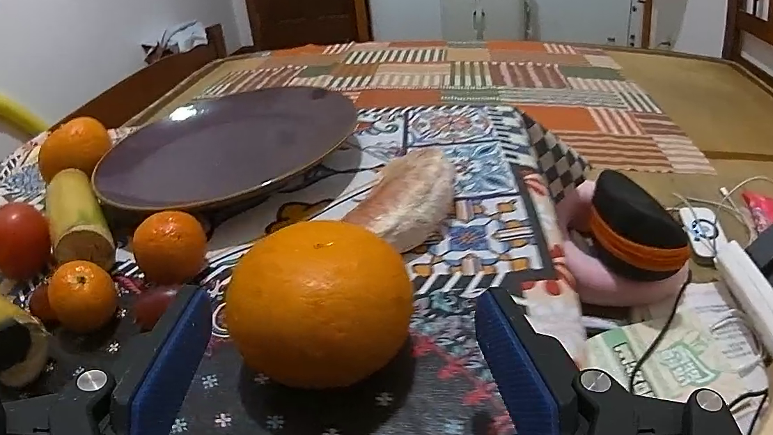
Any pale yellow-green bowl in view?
No.
Any large orange in view?
Yes.
Give a pixel on the wrapped pinkish pomelo wedge, and its distance along the optical axis in centimeters.
column 409, row 205, 19.7 centimetres
